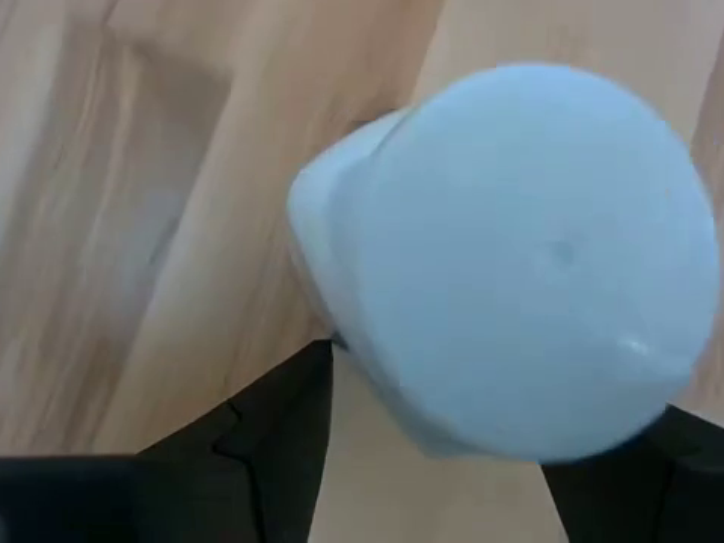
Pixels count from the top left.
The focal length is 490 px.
- lens-to-white medicine bottle near column 512, row 257 distance: 5.5 cm
- the surface at column 676, row 52 ↔ the surface at column 691, row 403 distance: 11.0 cm
- far object the surface at column 42, row 468 vs the surface at column 676, row 52: the surface at column 676, row 52
- range the surface at column 80, row 127 to the surface at column 42, row 468: 10.5 cm
- deeper of the surface at column 80, row 127 and the surface at column 401, row 356: the surface at column 80, row 127
- distance from the surface at column 635, row 41 to the white medicine bottle near column 512, row 257: 13.4 cm
